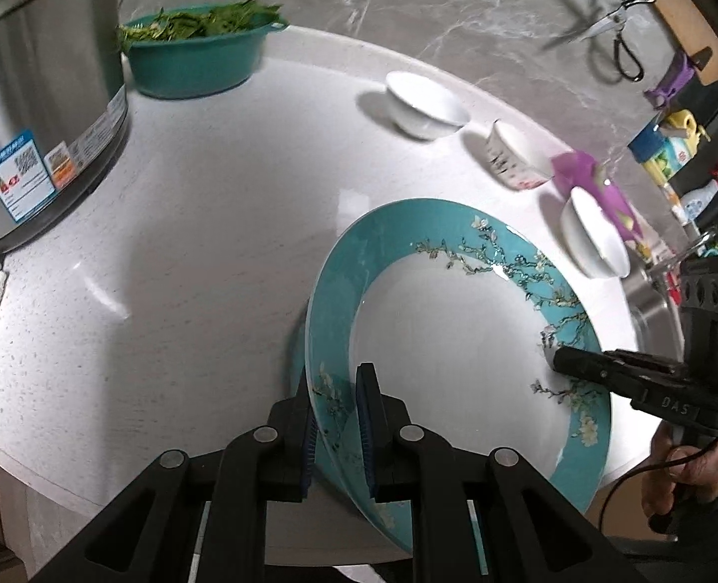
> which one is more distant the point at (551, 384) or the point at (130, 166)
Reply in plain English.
Of the point at (551, 384) and the point at (130, 166), the one farther from the camera is the point at (130, 166).
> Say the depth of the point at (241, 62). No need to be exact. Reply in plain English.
The point at (241, 62) is at a depth of 0.26m.
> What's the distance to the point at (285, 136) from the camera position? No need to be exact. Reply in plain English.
The point at (285, 136) sits 0.26m from the camera.
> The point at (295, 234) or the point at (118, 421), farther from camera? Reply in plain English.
Given the point at (295, 234) and the point at (118, 421), the farther one from the lens is the point at (295, 234).
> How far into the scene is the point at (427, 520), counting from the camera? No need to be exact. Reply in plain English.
From the viewpoint of this photo, the point at (427, 520) is 0.05m away.
